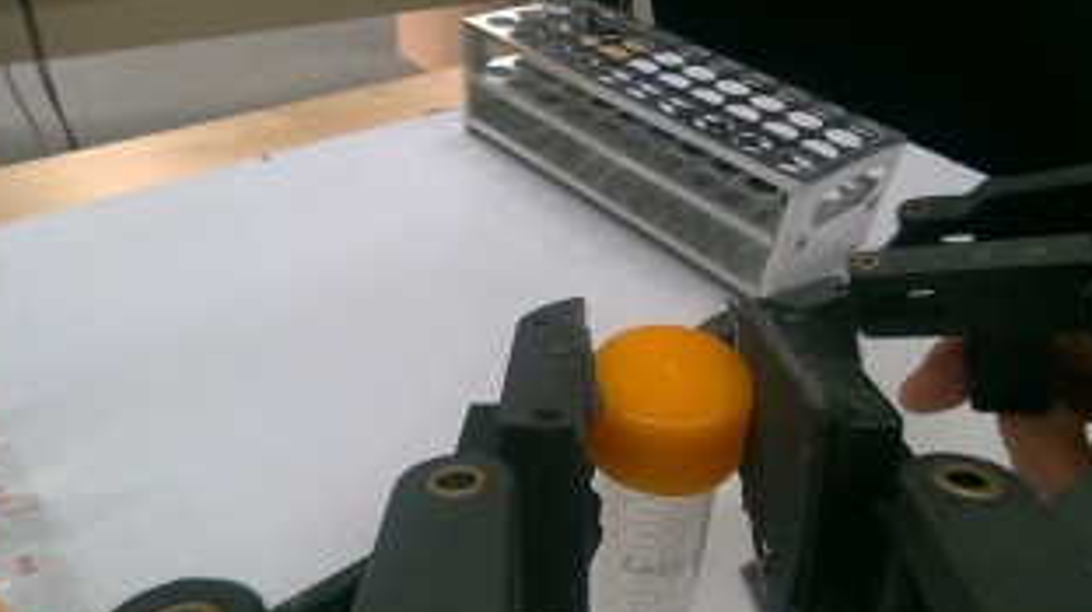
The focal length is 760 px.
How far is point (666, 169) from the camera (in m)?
0.393
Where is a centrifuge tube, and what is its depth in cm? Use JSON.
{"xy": [670, 428], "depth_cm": 9.8}
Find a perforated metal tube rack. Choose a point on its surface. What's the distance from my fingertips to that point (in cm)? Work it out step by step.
Where the fingertips would meet: pixel (651, 366), depth: about 11.2 cm
Perforated metal tube rack: pixel (740, 169), depth: about 37.1 cm
Ahead = object depth - fingertip depth = 37.1 - 11.2 = 25.9 cm
Right of the fingertips: about 6.6 cm
Down from the fingertips: about -9.2 cm
Straight-line distance = sqrt(ahead^2 + right^2 + down^2) = sqrt(25.9^2 + 6.6^2 + (-9.2)^2) = 28.3 cm
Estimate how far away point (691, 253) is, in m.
0.395
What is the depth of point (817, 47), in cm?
119.2
